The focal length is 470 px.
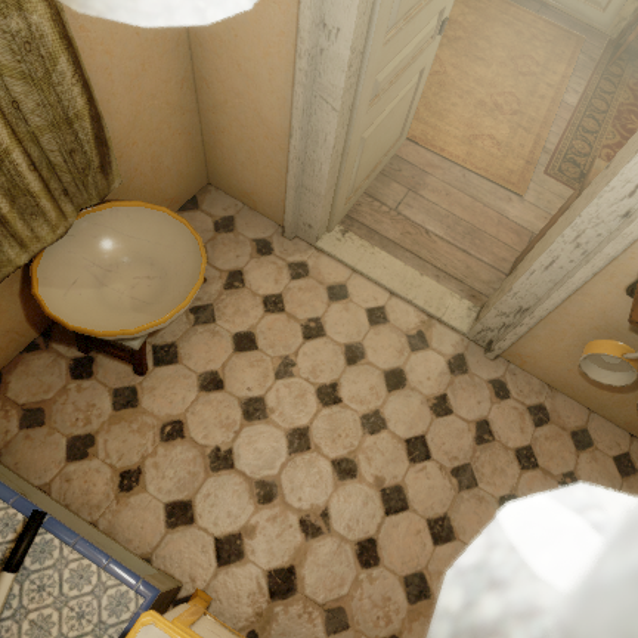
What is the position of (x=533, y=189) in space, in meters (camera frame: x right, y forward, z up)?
(1.69, 3.46, 1.02)

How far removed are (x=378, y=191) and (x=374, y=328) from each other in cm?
107

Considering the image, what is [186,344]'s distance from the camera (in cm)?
267

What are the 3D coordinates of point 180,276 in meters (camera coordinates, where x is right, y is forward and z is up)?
(-0.65, 2.36, 0.21)

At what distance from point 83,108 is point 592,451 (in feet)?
9.86

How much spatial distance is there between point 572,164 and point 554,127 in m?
0.44

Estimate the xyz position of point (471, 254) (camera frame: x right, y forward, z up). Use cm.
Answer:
(106, 312, 45)

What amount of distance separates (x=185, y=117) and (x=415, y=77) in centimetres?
138

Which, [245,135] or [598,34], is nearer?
[245,135]

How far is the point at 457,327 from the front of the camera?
2.84m

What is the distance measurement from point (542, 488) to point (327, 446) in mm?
1195

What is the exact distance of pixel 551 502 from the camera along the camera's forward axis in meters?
0.24

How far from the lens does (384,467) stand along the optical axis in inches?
97.9

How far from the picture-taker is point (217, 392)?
2576 millimetres

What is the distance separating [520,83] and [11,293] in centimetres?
416

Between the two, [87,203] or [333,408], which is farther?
[333,408]

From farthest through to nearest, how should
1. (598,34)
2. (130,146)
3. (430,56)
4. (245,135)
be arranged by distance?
(598,34) > (430,56) > (245,135) > (130,146)

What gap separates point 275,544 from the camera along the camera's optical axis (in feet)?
7.56

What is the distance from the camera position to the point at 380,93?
2.35m

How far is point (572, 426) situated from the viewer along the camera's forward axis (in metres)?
2.67

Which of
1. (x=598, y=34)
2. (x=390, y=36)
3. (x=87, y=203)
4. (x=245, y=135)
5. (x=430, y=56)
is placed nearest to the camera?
(x=390, y=36)

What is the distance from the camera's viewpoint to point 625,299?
1.94 meters

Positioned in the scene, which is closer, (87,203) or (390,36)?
(390,36)
